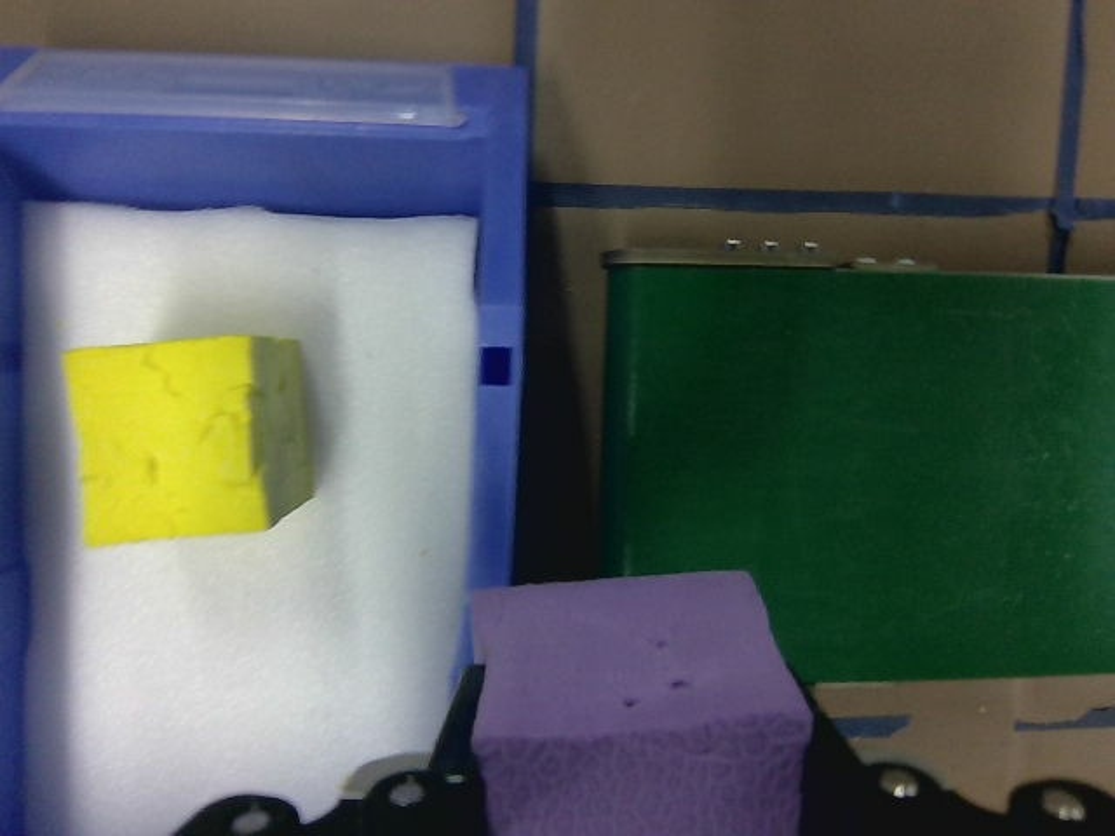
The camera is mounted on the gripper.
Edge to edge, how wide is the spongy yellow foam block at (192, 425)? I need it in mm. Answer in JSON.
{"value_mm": 75}
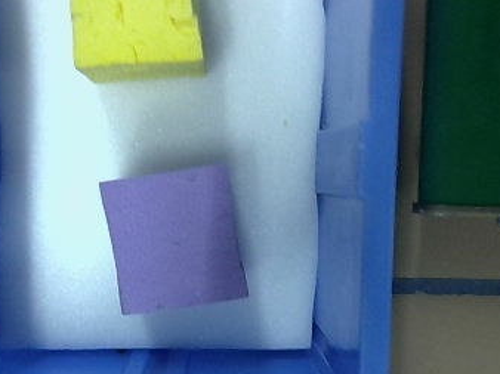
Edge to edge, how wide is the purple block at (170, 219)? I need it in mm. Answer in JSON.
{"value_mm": 56}
